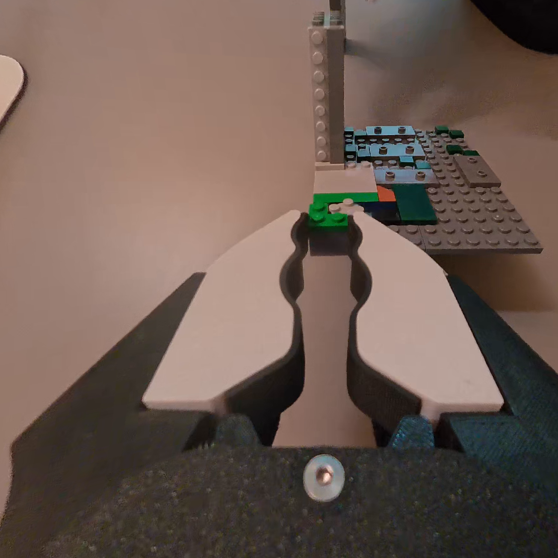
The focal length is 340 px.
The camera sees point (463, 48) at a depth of 22.7 cm.
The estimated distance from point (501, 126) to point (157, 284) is 25.9 cm.
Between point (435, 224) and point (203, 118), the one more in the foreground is point (435, 224).
